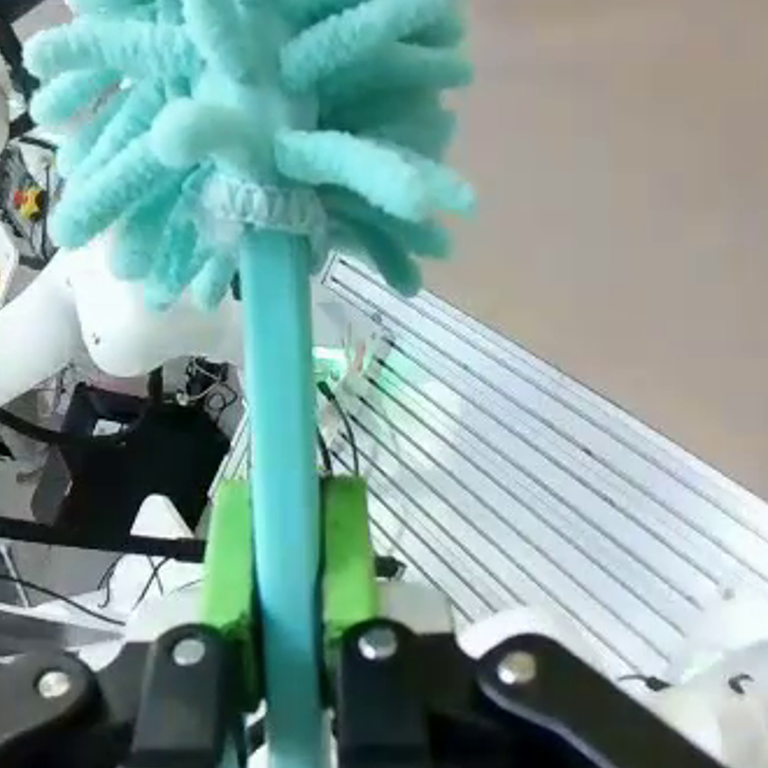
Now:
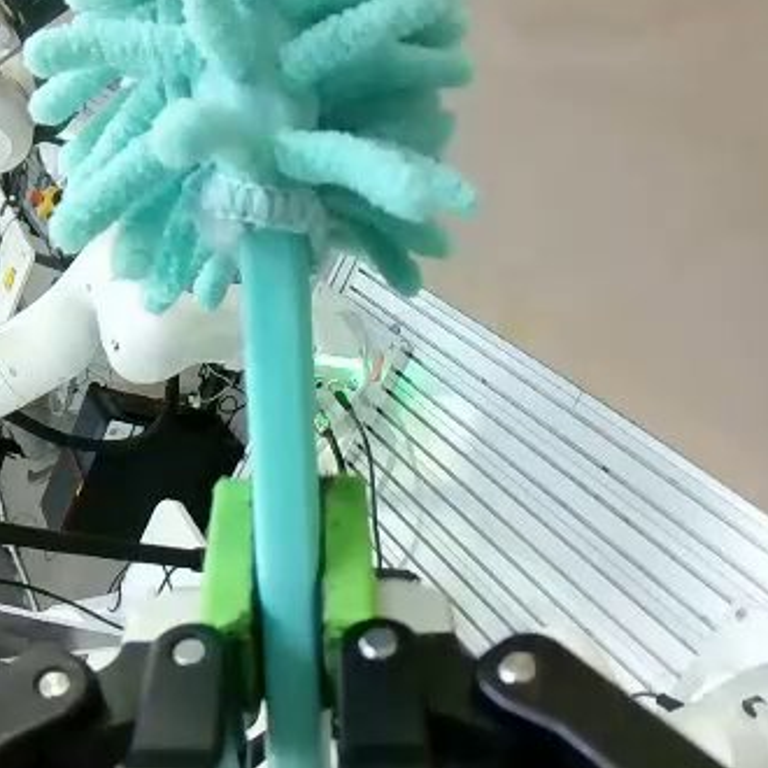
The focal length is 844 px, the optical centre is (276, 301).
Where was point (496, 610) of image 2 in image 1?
[484, 597]
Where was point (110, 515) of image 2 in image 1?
[99, 511]
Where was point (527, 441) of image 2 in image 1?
[509, 426]
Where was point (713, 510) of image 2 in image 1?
[697, 491]
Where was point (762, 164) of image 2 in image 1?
[736, 140]
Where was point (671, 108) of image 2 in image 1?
[644, 87]
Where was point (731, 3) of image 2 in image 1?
out of view
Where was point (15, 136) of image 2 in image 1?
out of view
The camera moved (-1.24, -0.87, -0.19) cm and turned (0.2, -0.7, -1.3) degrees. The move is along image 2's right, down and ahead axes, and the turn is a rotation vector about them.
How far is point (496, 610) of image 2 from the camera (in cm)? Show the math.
In image 1: (484, 597)
Lens distortion: too large to triangulate
Depth: about 88.9 cm
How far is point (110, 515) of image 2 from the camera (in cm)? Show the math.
In image 1: (99, 511)
Lens distortion: too large to triangulate
Depth: about 242.6 cm
